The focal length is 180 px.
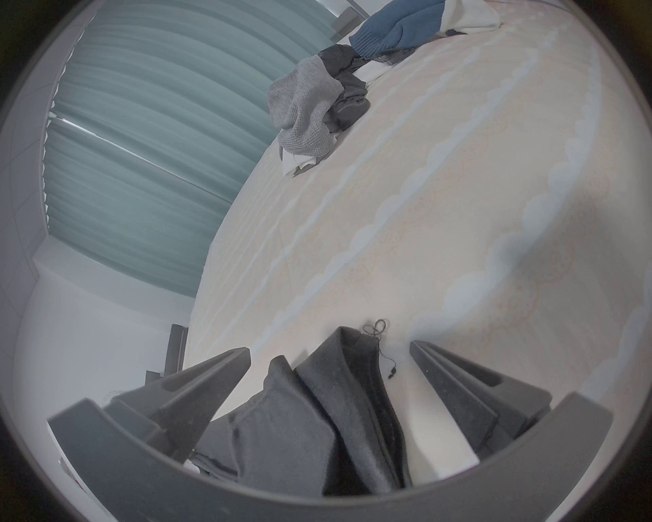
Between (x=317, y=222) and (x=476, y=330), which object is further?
(x=317, y=222)

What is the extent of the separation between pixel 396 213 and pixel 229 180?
1.578 metres

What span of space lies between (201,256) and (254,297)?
1.992 m

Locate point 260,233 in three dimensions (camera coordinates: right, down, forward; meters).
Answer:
(-0.125, -0.054, 0.323)

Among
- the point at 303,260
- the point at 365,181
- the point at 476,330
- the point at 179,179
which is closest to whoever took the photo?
the point at 476,330

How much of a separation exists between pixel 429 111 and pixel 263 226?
1.004 feet

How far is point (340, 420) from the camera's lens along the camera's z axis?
0.261ft

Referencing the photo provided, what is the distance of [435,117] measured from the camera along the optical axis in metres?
0.111

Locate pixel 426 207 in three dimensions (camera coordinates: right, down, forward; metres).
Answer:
(0.063, -0.034, 0.099)

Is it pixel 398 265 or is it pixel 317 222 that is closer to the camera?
pixel 398 265

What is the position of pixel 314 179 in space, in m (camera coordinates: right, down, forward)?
(-0.015, -0.114, 0.231)

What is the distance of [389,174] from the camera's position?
0.132 metres

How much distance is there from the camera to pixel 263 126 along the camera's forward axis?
1.066 metres

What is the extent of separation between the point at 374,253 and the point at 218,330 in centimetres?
37.7

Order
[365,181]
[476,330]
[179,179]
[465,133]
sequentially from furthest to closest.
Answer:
[179,179]
[365,181]
[465,133]
[476,330]

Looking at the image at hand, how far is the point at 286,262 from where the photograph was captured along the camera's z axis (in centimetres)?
20.3

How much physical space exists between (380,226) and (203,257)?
2162mm

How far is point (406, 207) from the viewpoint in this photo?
0.361ft

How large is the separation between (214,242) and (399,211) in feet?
4.218

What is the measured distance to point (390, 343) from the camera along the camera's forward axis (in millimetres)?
88

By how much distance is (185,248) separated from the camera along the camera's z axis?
1599 mm

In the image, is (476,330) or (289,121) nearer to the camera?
(476,330)

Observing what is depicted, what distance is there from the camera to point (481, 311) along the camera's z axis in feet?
0.201
